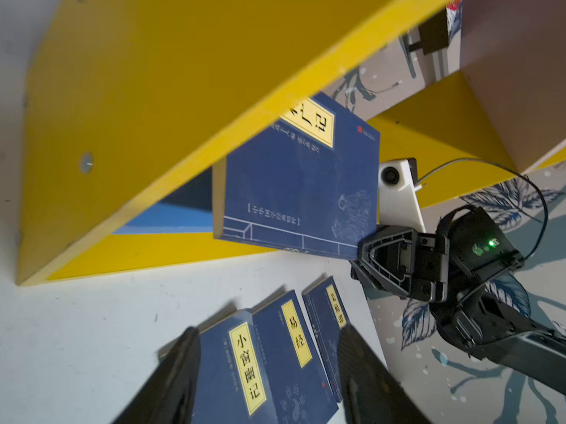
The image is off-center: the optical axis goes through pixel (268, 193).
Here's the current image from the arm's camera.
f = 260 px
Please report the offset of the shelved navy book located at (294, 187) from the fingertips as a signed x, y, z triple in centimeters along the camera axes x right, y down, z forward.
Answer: [2.0, -5.3, 9.4]
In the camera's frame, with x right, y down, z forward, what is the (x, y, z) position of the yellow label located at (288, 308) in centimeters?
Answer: [3.5, 19.1, 44.2]
